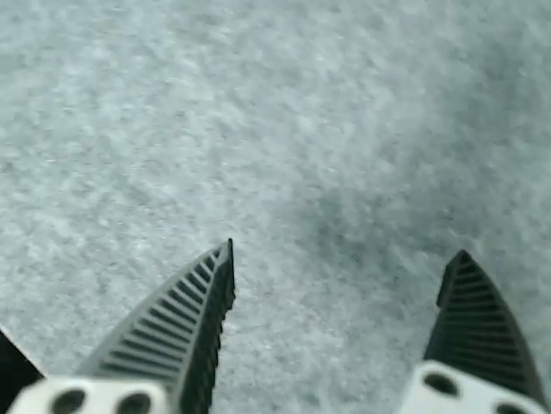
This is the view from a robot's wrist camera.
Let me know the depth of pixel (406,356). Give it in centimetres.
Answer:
18.8 centimetres
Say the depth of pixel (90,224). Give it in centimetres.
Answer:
18.1 centimetres
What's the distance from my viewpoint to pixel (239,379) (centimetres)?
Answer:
19.3 centimetres
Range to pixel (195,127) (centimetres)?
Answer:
17.1 centimetres
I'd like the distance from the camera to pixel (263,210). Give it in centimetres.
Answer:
17.7 centimetres
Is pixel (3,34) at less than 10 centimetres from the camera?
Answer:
no
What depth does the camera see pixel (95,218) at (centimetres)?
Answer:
18.0 centimetres
